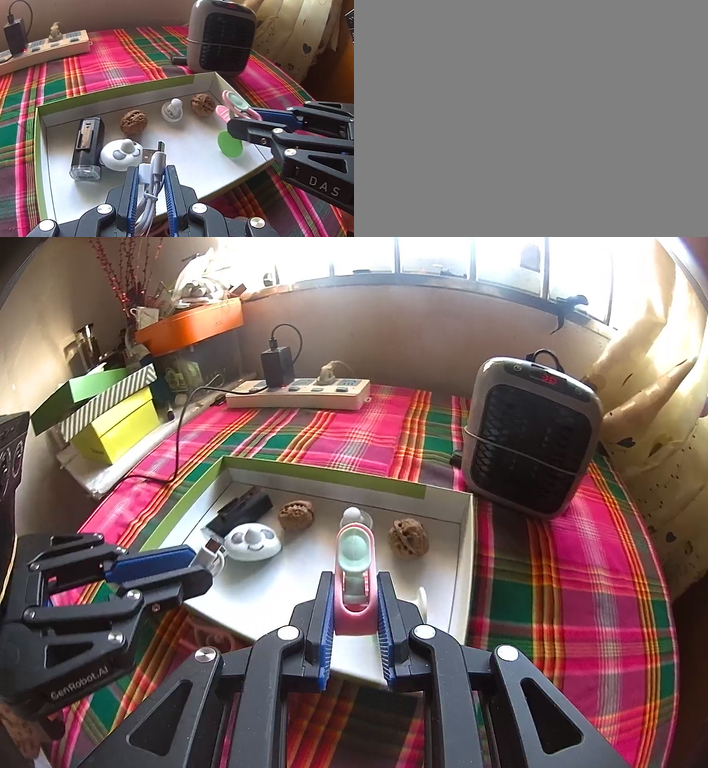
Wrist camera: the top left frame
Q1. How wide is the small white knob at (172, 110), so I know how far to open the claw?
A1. 2.5 centimeters.

